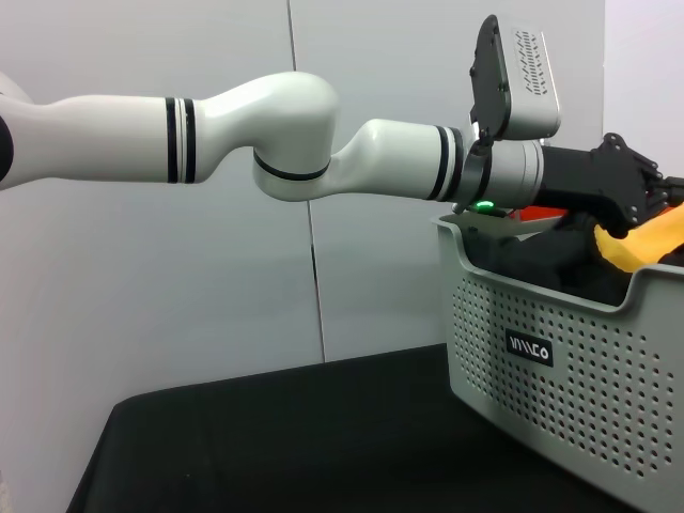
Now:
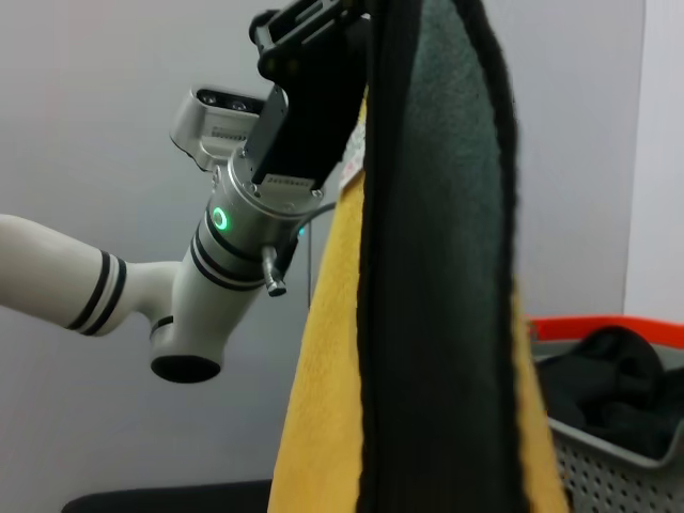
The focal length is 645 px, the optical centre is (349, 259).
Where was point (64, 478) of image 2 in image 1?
[109, 383]
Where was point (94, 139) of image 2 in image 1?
[89, 72]
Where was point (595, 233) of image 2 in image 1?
[571, 116]
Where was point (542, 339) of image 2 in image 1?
[525, 220]
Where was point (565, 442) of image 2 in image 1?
[542, 301]
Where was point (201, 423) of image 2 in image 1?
[224, 325]
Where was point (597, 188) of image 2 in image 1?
[571, 72]
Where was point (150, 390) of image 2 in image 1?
[174, 300]
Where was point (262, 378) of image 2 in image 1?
[274, 281]
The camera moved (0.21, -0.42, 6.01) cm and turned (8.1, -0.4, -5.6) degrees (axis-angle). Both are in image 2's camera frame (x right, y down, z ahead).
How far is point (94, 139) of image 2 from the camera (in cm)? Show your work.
Same point in image 1: (89, 72)
Lens distortion: small
Corrected for the turn = (89, 72) rotated by (-8.1, 0.4, 5.6) degrees = (117, 145)
Parallax in x = 117 - 94 = 23 px
Pixels from centre = 117 - 349 = -232 px
Depth = (focal length * move right - pixels from centre * move ahead) / parallax = (645 * 0.21 - (-232) * 6.01) / 23 = (135.45 - (-1394.32)) / 23 = 1529.77 / 23 = 66.5 cm
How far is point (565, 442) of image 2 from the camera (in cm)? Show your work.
Same point in image 1: (542, 301)
Lens distortion: small
Corrected for the turn = (542, 301) rotated by (-8.1, 0.4, 5.6) degrees = (541, 414)
Parallax in y = 414 - 442 = -28 px
Pixels from centre = 414 - 259 = 155 px
Depth = (focal length * move down - pixels from centre * move ahead) / parallax = (645 * (-0.42) - 155 * 6.01) / (-28) = (-270.9 - 931.55) / (-28) = -1202.45 / (-28) = 42.9 cm
